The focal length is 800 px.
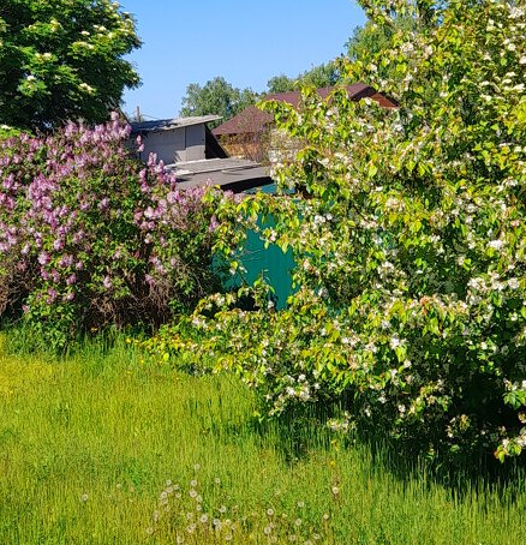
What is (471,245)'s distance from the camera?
209 inches

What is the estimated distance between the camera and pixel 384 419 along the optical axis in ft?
21.6

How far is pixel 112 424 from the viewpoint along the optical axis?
761 centimetres

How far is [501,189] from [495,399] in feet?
6.25

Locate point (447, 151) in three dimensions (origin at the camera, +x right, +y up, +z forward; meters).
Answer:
(1.38, 0.92, 6.16)

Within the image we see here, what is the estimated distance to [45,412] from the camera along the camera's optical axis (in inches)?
316

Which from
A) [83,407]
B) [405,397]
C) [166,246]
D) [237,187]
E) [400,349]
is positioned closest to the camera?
[400,349]

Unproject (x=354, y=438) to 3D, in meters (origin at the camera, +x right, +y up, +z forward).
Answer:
(0.75, -1.37, 6.82)

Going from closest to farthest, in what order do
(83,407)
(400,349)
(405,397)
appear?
(400,349)
(405,397)
(83,407)

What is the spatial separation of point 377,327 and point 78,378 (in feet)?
15.8

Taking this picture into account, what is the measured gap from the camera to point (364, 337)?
5714 mm

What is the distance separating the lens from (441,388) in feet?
19.7

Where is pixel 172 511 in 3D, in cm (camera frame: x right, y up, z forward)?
(-62, -162, 549)

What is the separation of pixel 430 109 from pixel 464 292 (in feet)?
5.15

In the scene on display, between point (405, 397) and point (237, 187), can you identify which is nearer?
point (405, 397)

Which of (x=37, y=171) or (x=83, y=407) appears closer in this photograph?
(x=83, y=407)

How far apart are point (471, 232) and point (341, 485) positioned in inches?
84.0

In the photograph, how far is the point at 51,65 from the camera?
13.1m

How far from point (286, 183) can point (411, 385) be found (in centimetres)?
191

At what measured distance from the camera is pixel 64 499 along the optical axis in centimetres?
569

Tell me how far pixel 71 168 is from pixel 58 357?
268 centimetres

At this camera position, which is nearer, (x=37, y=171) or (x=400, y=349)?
(x=400, y=349)

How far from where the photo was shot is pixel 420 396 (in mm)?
5809
